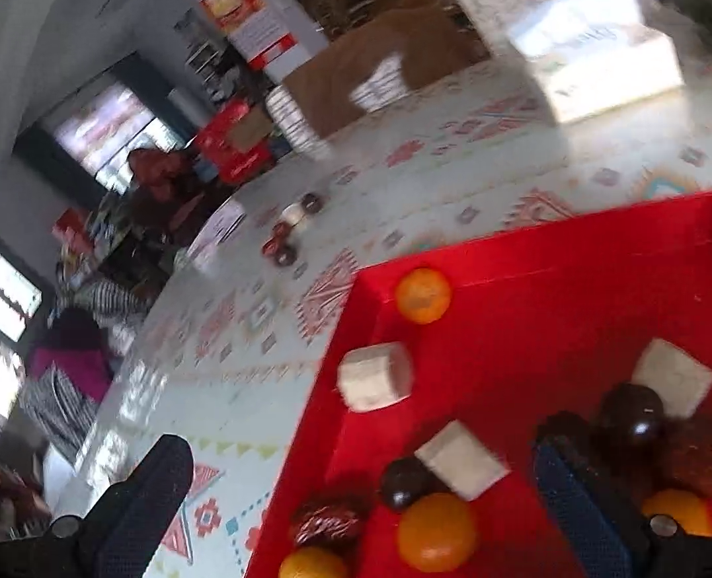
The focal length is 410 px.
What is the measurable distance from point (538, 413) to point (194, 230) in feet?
11.273

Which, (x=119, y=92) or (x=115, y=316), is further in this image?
(x=119, y=92)

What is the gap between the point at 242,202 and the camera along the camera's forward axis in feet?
2.532

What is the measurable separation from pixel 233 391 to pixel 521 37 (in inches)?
16.01

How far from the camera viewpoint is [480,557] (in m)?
0.137

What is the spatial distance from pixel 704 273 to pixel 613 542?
16.7cm

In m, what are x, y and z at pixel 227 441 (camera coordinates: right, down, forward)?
(-0.106, 0.123, 0.304)

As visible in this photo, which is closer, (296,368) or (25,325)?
(296,368)

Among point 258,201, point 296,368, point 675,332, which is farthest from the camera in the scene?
point 258,201

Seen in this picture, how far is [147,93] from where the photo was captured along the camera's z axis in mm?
5606

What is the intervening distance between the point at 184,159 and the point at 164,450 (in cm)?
373.9

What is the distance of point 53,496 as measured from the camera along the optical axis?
252.8cm

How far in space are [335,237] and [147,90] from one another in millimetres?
7100

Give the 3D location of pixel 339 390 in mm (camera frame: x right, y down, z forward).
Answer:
(-10, 61, 239)

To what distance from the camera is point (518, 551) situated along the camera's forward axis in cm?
13.0

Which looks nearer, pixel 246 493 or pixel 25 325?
pixel 246 493

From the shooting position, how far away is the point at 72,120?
458.3 cm

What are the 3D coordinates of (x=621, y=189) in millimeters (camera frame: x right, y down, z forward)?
(176, -70, 225)

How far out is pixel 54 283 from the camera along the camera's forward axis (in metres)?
4.136

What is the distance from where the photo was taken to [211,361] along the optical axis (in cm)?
41.0

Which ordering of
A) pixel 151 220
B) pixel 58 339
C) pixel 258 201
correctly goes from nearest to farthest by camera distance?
pixel 258 201
pixel 58 339
pixel 151 220

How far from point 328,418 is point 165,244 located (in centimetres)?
345.4

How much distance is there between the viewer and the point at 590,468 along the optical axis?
0.080 meters
